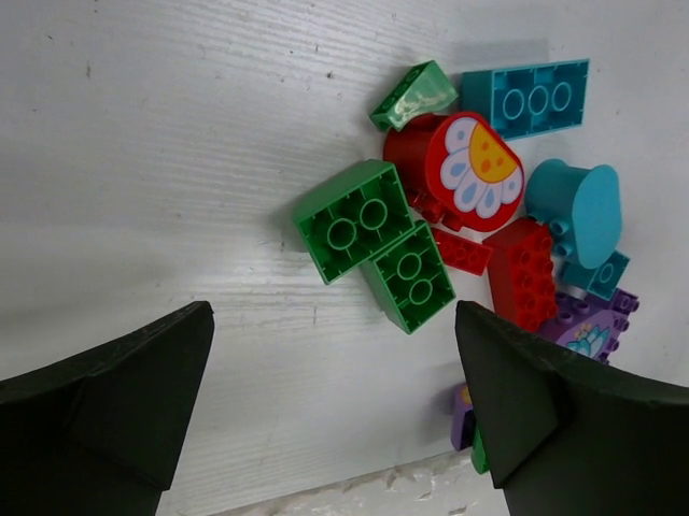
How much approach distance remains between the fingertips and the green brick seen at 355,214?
0.043m
